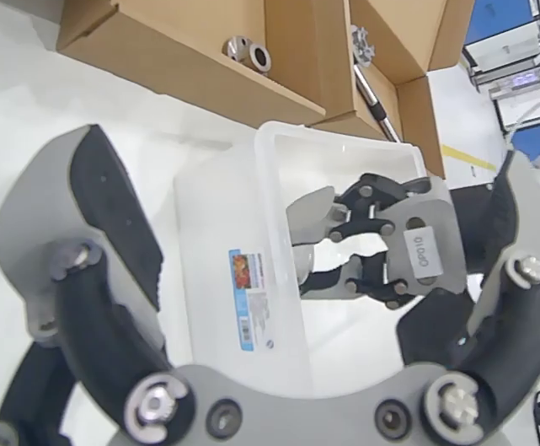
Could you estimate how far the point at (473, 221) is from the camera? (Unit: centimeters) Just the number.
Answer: 23.9
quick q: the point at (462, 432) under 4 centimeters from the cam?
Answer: No
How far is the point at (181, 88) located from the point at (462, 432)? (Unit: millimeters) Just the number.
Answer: 293
